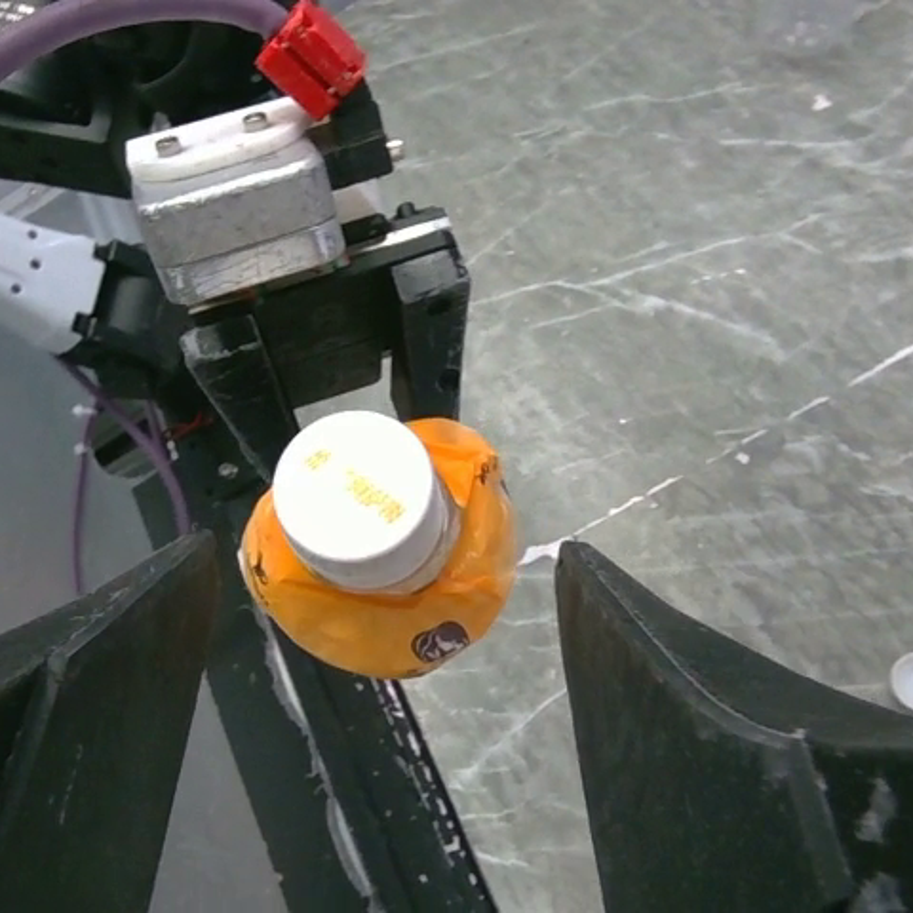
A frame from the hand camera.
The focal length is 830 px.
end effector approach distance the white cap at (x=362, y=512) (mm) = 7
